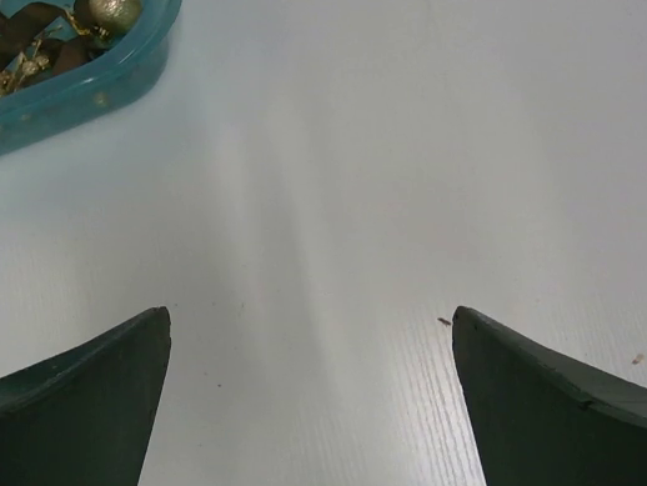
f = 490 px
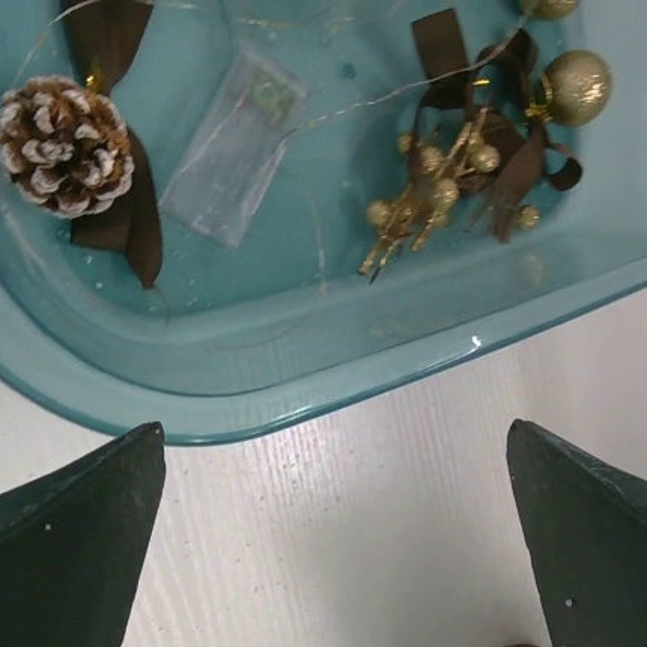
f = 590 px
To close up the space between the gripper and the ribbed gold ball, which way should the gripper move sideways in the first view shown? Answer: left
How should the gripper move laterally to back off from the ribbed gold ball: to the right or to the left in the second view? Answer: left
